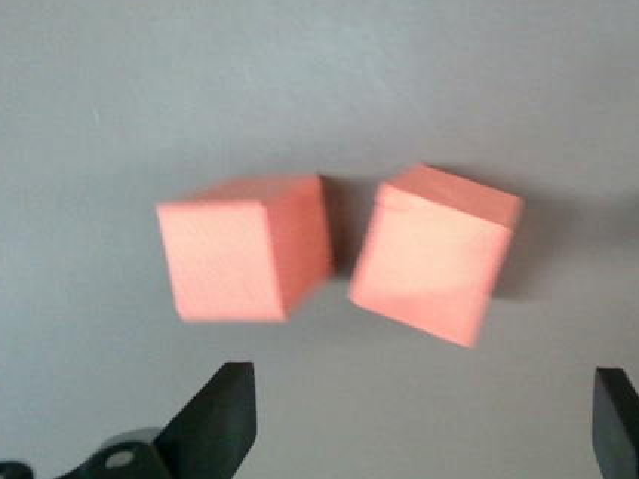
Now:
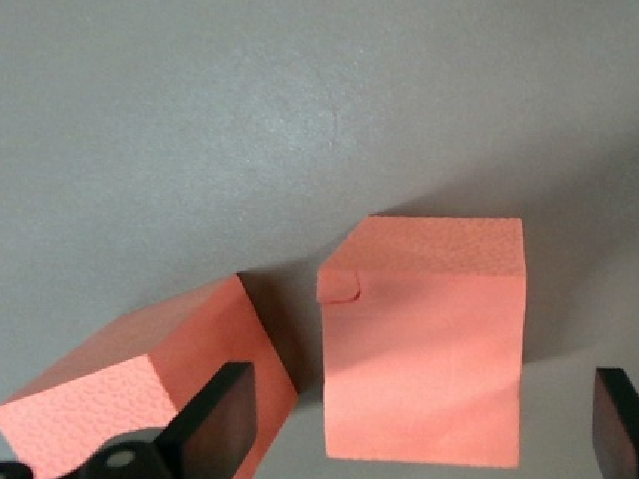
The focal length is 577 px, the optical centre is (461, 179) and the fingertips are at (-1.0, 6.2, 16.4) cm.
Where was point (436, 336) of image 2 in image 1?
[441, 247]
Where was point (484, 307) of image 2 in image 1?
[479, 241]
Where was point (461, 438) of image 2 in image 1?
[435, 315]
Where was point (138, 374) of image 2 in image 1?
[254, 215]
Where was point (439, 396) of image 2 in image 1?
[430, 284]
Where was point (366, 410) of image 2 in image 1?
[382, 278]
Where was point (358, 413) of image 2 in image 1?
[376, 278]
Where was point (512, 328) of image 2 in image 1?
[490, 257]
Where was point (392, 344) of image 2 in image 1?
[413, 244]
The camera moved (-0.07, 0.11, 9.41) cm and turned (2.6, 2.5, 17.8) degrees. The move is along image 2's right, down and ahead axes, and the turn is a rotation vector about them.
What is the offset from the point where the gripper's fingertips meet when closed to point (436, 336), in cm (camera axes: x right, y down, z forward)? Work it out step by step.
Match in image 1: (441, 247)
Lens distortion: small
Without the rotation = (441, 247) rotated by (-2.6, -2.5, -17.8) degrees = (442, 280)
Disparity in y = 280 − 336 = -56 px
Pixels from centre = 280 − 179 = 101 px
Depth = (focal length × move down − pixels from centre × move ahead) ÷ disparity = (577 × 0.11 − 101 × 9.41) ÷ (-56) = (63.47 − 950.41) ÷ (-56) = -886.94 ÷ (-56) = 15.8 cm
Right of the camera = (x − centre x) × depth ÷ focal length = (436 − 461) × 15.8 ÷ 577 = -0.7 cm
Down from the camera = (y − centre y) × depth ÷ focal length = (336 − 179) × 15.8 ÷ 577 = 4.3 cm
From the fingertips = (right, down, depth) − fingertips = (-0.7, 4.3, 15.8) − (-1.0, 6.2, 16.4) = (0.3, -1.9, -0.6) cm
Between the fingers? no
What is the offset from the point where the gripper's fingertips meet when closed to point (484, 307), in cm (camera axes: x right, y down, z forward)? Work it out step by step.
Match in image 1: (479, 241)
Lens distortion: small
Without the rotation = (479, 241) rotated by (-2.6, -2.5, -17.8) degrees = (476, 262)
Disparity in y = 262 − 307 = -45 px
Pixels from centre = 262 − 179 = 83 px
Depth = (focal length × move down − pixels from centre × move ahead) ÷ disparity = (577 × 0.11 − 83 × 9.41) ÷ (-45) = (63.47 − 781.03) ÷ (-45) = -717.56 ÷ (-45) = 15.9 cm
Right of the camera = (x − centre x) × depth ÷ focal length = (484 − 461) × 15.9 ÷ 577 = 0.6 cm
Down from the camera = (y − centre y) × depth ÷ focal length = (307 − 179) × 15.9 ÷ 577 = 3.5 cm
From the fingertips = (right, down, depth) − fingertips = (0.6, 3.5, 15.9) − (-1.0, 6.2, 16.4) = (1.6, -2.7, -0.5) cm
Between the fingers? no
